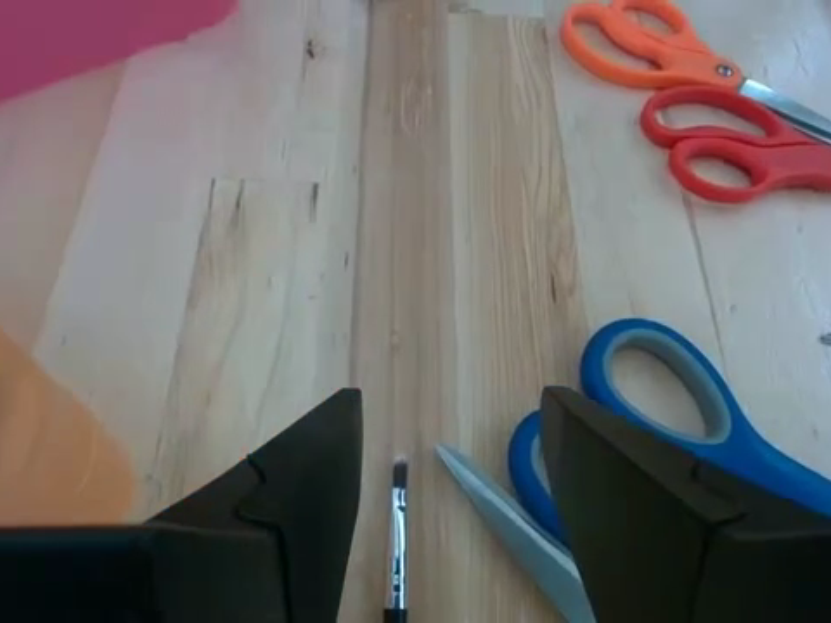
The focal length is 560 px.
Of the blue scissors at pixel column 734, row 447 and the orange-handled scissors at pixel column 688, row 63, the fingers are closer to the blue scissors.
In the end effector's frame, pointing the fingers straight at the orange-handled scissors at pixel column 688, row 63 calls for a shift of 107 mm right and 76 mm up.
